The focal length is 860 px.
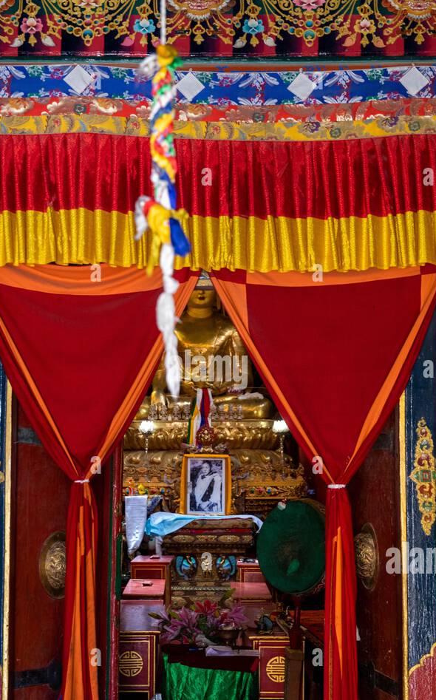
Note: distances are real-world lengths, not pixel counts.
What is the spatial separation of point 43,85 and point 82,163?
0.42 meters

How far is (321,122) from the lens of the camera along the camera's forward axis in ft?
12.9

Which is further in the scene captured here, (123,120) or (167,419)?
(167,419)

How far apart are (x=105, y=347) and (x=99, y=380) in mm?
152

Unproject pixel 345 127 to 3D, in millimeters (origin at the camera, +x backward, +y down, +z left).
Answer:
(-3928, -994, -571)

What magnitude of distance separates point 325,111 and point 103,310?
4.39 feet

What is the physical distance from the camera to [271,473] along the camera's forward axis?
1033cm

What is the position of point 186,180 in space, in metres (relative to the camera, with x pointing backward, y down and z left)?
(-3.84, -0.74, 0.14)

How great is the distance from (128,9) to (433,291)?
184 centimetres

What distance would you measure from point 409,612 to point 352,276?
1537 millimetres

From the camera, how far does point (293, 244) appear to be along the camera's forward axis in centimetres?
385

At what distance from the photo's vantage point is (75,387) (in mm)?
3835

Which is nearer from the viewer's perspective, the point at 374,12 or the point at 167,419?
the point at 374,12

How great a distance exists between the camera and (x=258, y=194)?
12.7ft

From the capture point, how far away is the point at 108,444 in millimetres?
3871

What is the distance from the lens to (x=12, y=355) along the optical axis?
3817 millimetres

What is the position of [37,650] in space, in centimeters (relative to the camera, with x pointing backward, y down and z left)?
(-387, 138, 83)

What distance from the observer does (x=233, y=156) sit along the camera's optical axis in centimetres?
387

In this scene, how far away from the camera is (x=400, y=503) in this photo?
388cm

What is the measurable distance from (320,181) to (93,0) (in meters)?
1.28

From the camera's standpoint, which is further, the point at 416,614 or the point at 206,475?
the point at 206,475
